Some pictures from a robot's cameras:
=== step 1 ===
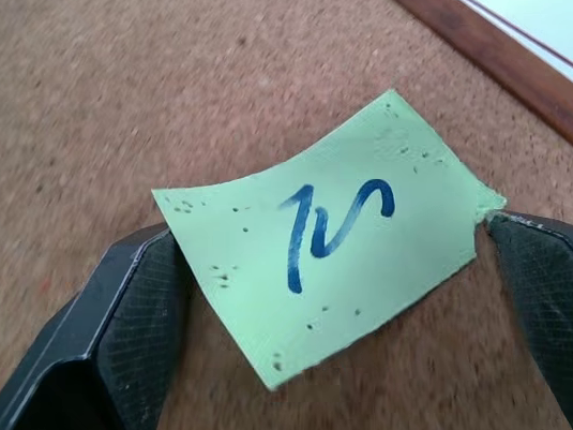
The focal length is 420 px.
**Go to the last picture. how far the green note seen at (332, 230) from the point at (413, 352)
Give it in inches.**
roughly 1.3 inches

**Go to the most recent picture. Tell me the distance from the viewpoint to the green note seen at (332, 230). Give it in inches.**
roughly 4.1 inches

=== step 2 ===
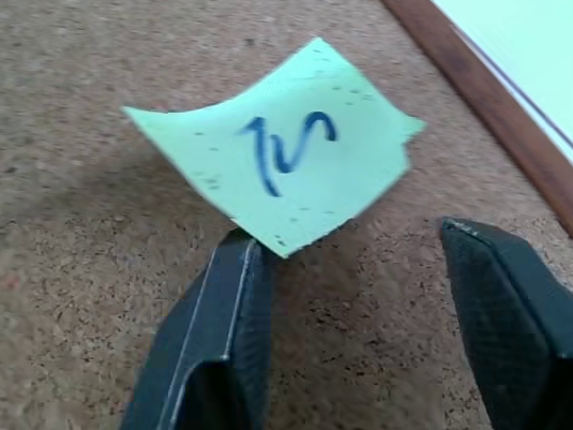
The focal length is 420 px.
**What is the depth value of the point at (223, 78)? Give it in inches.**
roughly 5.0 inches

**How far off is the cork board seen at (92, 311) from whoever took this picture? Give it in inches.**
roughly 3.5 inches

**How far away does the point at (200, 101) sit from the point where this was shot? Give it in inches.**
roughly 4.7 inches

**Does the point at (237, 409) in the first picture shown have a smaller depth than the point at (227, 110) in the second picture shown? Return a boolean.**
true

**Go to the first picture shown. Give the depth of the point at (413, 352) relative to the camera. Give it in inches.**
roughly 3.5 inches

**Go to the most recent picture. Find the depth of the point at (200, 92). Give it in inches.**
roughly 4.8 inches

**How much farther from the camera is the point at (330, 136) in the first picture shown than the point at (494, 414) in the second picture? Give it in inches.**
1.7 inches

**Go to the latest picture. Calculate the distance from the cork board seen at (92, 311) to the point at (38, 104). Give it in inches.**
roughly 2.3 inches

